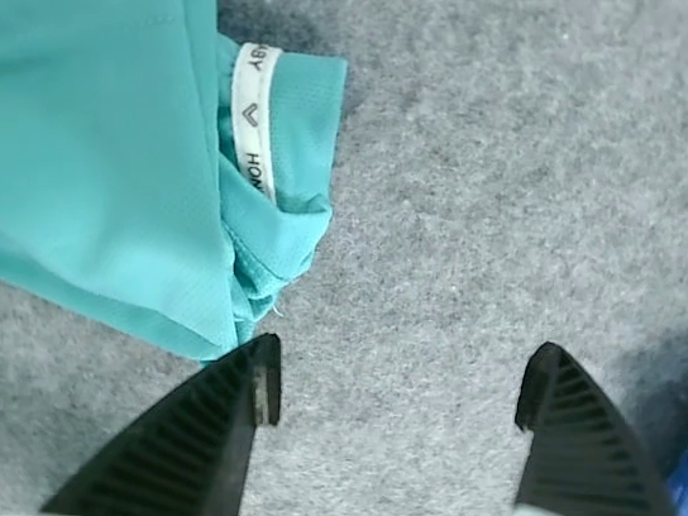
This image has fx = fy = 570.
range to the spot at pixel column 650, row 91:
17.7 cm
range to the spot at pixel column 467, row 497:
22.4 cm
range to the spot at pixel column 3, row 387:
19.9 cm
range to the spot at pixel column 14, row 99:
13.6 cm
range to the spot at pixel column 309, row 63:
14.8 cm
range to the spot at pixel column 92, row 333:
19.4 cm
